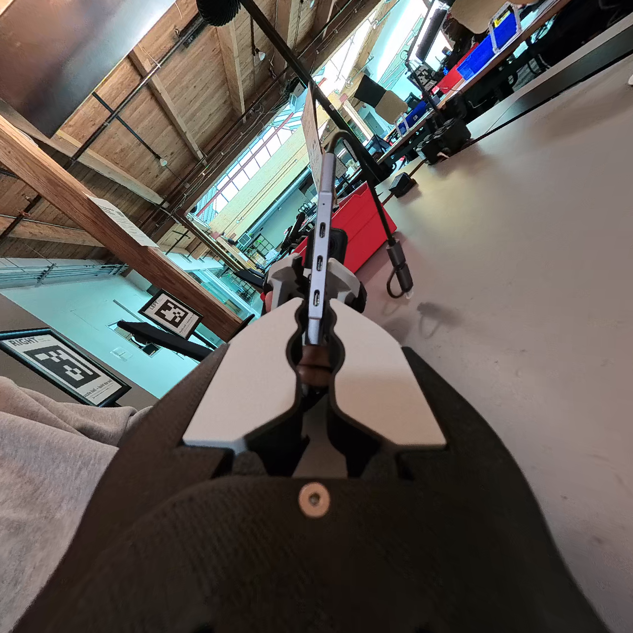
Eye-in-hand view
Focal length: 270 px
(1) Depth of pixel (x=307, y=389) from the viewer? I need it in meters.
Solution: 0.25 m.
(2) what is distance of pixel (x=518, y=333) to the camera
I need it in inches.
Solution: 6 in.
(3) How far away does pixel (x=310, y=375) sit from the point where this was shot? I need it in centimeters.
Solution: 23 cm.
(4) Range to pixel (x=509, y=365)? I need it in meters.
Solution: 0.15 m.
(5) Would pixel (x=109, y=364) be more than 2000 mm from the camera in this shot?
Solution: Yes.
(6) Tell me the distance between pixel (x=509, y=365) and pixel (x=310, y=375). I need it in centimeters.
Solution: 14 cm.
